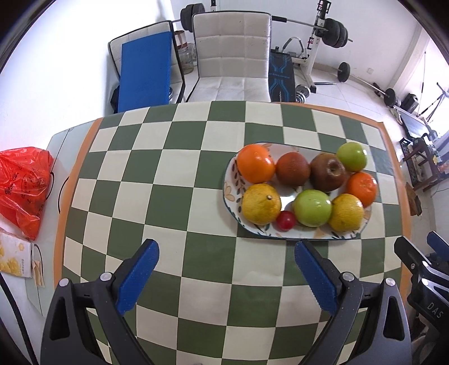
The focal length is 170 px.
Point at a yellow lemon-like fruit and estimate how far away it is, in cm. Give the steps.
Position in the image: (261, 202)
Opposite edges: (261, 183), (261, 225)
Size in the image = 225 − 183 = 42 px
True size ≈ 5.6 cm
Depth = focal length × true size ÷ size in the image = 170 × 5.6 ÷ 42 = 22.7 cm
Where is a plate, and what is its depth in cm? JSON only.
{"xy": [234, 184], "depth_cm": 27.0}
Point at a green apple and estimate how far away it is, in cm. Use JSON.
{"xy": [312, 207], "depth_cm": 21.4}
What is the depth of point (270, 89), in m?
1.17
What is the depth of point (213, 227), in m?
0.27
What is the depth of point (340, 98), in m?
1.35
